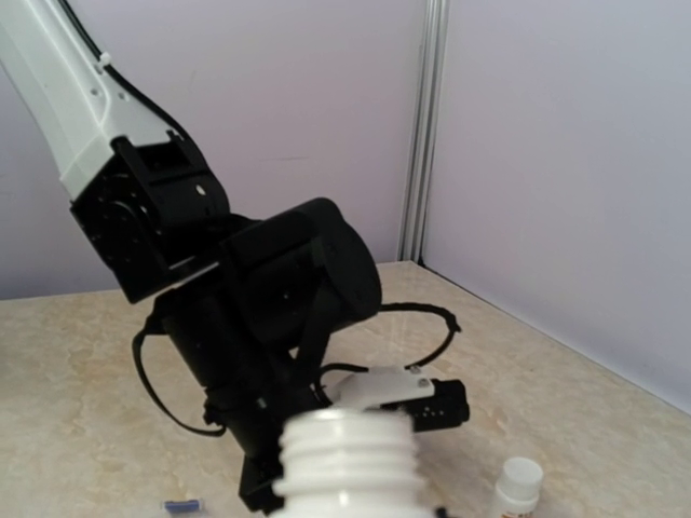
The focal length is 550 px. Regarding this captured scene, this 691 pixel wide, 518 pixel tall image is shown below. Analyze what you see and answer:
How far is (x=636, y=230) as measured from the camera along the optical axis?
627mm

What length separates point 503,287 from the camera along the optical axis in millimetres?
843

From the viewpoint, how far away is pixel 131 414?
0.478 m

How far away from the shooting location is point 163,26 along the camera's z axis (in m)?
0.716

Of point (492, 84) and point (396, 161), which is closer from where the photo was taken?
point (492, 84)

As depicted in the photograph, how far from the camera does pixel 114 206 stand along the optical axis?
28.0cm

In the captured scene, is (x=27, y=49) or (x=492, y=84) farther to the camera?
(x=492, y=84)

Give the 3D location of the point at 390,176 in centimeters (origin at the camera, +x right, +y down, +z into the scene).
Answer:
(9.0, -14.9, 98.1)

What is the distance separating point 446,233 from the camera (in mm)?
962

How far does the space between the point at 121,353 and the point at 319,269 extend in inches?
16.09

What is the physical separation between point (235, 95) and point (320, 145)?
166mm

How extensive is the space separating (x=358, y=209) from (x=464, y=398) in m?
0.667

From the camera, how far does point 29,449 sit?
0.411 m

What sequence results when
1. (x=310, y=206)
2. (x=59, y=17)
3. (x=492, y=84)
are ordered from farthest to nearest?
1. (x=492, y=84)
2. (x=59, y=17)
3. (x=310, y=206)

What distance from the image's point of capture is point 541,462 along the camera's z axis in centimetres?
46.1

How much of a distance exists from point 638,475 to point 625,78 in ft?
1.515

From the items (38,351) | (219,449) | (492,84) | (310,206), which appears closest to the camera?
(310,206)

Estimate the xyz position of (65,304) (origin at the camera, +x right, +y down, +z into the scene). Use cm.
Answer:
(-36.5, 6.1, 68.6)

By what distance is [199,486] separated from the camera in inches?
15.80

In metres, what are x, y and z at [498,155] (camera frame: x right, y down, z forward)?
(0.246, -0.160, 0.830)

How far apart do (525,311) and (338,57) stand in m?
0.495

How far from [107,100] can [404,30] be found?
2.362 feet
